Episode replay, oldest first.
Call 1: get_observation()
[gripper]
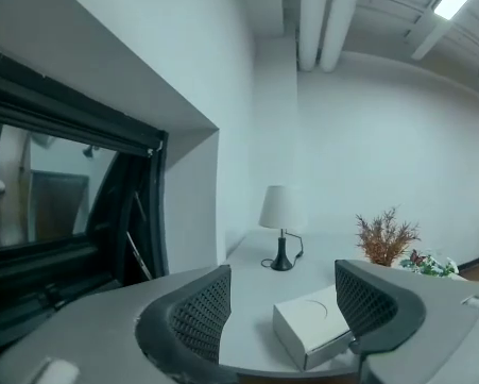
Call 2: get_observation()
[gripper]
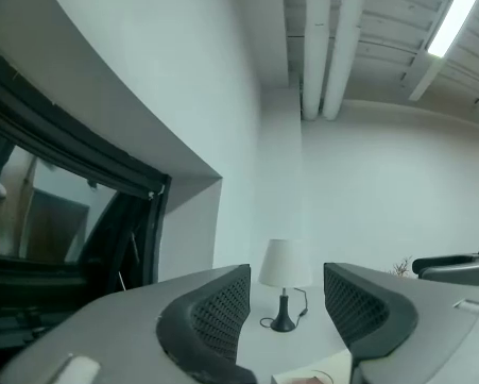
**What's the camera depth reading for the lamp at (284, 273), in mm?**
500 mm

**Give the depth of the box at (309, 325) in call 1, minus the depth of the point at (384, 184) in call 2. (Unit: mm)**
-811 mm

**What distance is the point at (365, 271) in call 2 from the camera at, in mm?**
72 mm

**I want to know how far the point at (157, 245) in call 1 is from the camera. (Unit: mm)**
721 mm

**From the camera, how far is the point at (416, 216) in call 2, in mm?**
887 mm

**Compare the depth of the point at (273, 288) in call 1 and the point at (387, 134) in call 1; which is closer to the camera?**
the point at (273, 288) in call 1

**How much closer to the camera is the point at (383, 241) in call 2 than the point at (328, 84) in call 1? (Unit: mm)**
204 mm

